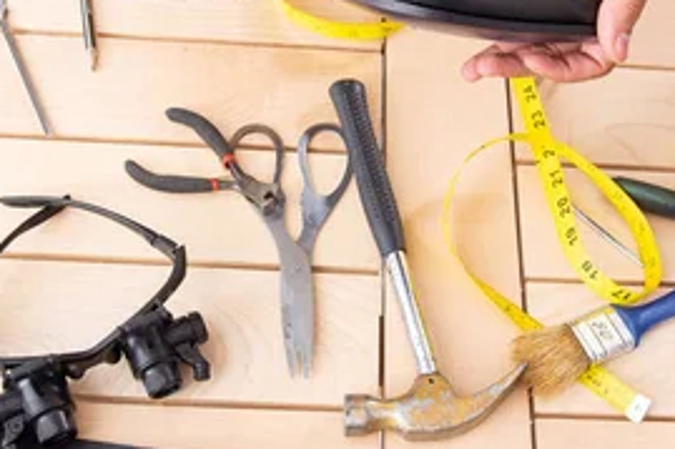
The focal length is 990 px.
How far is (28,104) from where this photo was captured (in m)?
1.16

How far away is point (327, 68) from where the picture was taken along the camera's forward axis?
3.96ft

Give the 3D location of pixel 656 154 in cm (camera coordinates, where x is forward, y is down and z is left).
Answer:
(116, -8, -38)

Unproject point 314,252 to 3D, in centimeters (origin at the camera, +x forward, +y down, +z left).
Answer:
(107, 3, 2)

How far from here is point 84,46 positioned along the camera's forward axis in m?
1.21

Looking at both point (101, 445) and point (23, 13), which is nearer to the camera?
point (101, 445)

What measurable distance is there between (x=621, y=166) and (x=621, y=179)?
1.9 inches

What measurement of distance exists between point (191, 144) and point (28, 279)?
0.77 feet

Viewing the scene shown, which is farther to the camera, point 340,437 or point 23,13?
point 23,13

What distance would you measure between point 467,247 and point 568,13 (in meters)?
0.27

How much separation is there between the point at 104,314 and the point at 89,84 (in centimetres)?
31

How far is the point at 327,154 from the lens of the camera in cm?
114

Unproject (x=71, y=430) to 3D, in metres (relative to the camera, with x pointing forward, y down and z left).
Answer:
(0.93, 0.19, 0.25)

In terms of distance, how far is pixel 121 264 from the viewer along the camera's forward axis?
3.47 ft

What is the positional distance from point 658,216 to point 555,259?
0.44ft

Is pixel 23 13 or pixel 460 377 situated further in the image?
pixel 23 13

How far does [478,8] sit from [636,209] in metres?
0.30

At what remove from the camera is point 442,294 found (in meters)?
1.05

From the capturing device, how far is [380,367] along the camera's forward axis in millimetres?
1006

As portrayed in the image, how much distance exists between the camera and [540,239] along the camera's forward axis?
3.59 ft

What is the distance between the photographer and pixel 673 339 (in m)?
1.04
